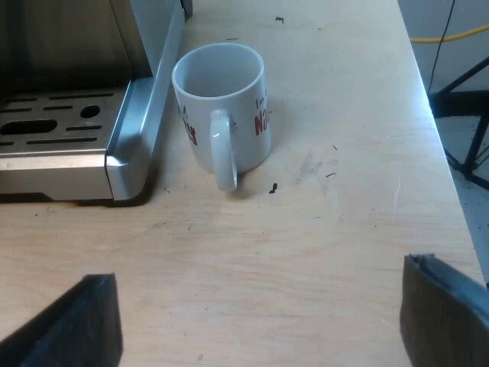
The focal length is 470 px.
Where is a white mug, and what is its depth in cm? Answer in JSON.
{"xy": [221, 107], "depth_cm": 39.0}
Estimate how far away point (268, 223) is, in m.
0.415
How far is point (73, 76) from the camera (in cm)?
48.2
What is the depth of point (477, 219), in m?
1.250
